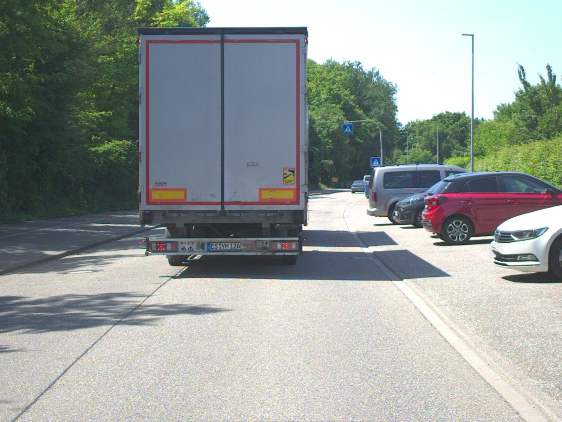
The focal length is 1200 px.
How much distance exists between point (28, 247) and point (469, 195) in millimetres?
9427

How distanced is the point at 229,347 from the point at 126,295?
5.00 metres

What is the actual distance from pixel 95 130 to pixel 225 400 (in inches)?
1605

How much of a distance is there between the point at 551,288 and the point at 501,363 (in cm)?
522

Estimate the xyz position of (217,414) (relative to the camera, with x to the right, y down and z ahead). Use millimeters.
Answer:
(-402, 1285, 7665)

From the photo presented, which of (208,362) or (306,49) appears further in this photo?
(306,49)

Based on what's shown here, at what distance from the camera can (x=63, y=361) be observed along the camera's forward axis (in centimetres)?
989

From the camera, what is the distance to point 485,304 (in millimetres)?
13608

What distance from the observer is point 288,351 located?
33.4 feet

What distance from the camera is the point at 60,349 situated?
34.6 ft

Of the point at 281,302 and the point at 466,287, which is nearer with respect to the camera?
the point at 281,302

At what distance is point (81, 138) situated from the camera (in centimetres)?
5139

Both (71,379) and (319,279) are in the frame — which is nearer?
(71,379)

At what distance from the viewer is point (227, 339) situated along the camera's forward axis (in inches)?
431

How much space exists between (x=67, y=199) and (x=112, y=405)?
138ft

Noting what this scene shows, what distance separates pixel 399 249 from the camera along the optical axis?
24057 millimetres

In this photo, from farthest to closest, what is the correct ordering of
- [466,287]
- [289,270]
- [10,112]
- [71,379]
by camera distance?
[10,112] > [289,270] > [466,287] > [71,379]

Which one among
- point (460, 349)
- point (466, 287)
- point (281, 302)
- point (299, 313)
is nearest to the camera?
point (460, 349)

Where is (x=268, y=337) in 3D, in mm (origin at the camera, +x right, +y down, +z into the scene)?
(-117, 1158, 11129)

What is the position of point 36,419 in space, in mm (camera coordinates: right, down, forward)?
(-1524, 1291, 7514)

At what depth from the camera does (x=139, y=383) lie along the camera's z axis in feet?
28.6

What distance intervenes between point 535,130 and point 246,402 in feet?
170

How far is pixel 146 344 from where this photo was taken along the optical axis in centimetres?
1075
